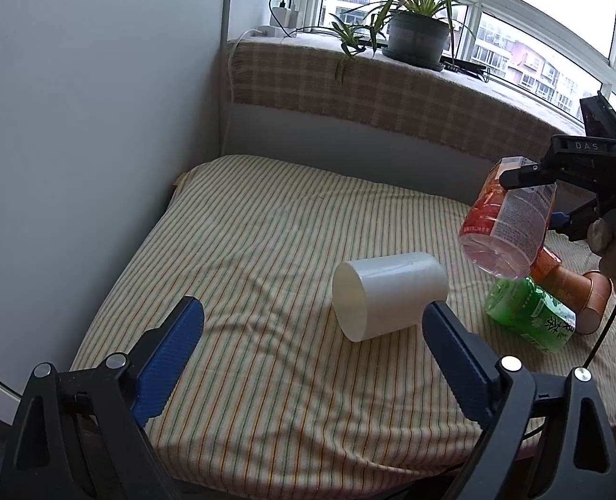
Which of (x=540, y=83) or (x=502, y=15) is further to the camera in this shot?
(x=540, y=83)

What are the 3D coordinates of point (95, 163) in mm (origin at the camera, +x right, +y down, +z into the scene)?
(-248, -94, 263)

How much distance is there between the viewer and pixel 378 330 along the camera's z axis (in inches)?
9.34

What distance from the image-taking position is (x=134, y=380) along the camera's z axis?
0.064 metres

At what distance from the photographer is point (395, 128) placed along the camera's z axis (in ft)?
1.666

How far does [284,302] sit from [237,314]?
48mm

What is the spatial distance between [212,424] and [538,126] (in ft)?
2.349

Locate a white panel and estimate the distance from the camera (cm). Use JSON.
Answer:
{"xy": [72, 136], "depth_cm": 21.4}

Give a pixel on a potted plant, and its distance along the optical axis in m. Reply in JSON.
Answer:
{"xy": [418, 32], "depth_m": 0.444}

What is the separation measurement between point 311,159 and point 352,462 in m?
0.533

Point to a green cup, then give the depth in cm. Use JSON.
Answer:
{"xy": [531, 316], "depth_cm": 24.7}

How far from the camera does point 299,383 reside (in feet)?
0.761

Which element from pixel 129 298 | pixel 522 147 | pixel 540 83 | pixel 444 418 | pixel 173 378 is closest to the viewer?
pixel 173 378

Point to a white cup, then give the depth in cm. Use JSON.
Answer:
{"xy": [389, 294], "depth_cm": 23.0}

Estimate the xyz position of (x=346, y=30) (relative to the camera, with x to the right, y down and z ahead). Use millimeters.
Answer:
(65, -370, 391)

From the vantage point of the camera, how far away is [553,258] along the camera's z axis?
294 millimetres

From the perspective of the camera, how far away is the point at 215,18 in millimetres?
385

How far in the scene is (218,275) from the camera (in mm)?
303

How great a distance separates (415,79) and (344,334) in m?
0.452

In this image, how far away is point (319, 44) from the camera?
0.465 m

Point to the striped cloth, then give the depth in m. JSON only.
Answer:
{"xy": [262, 254], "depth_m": 0.331}

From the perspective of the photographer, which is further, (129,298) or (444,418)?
(129,298)
